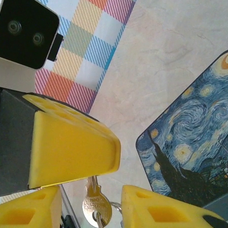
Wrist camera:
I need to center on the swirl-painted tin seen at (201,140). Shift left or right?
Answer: Right.
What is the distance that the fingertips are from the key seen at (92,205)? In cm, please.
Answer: ~0.9 centimetres.
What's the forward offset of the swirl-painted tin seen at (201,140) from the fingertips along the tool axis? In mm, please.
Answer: ~114 millimetres.
